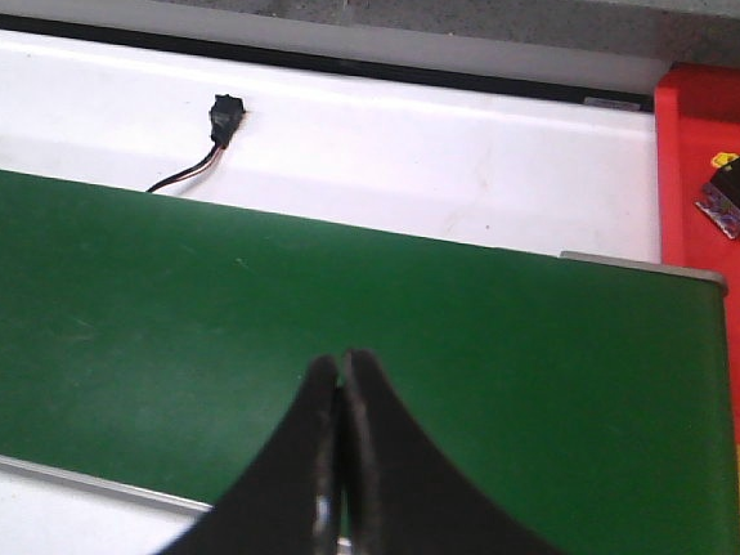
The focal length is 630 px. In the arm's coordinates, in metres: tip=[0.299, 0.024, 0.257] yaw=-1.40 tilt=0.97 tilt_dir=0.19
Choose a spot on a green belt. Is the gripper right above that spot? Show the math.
Green belt: pixel (124, 299)
Going straight down, the gripper lands at: (372, 553)
Gap right in the picture ≈ -0.120 m
Gap up in the picture ≈ 0.117 m
Picture right, in the arm's axes = (cos(yaw), sin(yaw)) = (cos(-1.40), sin(-1.40)) = (0.170, -0.985)
Picture up, in the arm's axes = (-sin(yaw), cos(yaw)) = (0.985, 0.170)
Move = gap right × picture right + gap up × picture up = -0.120 × (0.170, -0.985) + 0.117 × (0.985, 0.170) = (0.095, 0.138) m
New position = tip + move = (0.299, 0.024) + (0.095, 0.138) = (0.394, 0.162) m
Length of the move = √(0.095² + 0.138²) = 0.168 m
Lined up (within 0.02 m)? 0.168 ≥ 0.02, so no
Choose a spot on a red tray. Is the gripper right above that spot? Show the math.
Red tray: pixel (695, 156)
Going straight down, the gripper lands at: (372, 553)
Gap right in the picture ≈ 0.225 m
Gap up in the picture ≈ 0.241 m
Picture right, in the arm's axes = (cos(yaw), sin(yaw)) = (cos(-1.40), sin(-1.40)) = (0.170, -0.985)
Picture up, in the arm's axes = (-sin(yaw), cos(yaw)) = (0.985, 0.170)
Move = gap right × picture right + gap up × picture up = 0.225 × (0.170, -0.985) + 0.241 × (0.985, 0.170) = (0.276, -0.181) m
New position = tip + move = (0.299, 0.024) + (0.276, -0.181) = (0.575, -0.157) m
Length of the move = √(0.276² + (-0.181)²) = 0.330 m
Lined up (within 0.02 m)? 0.330 ≥ 0.02, so no
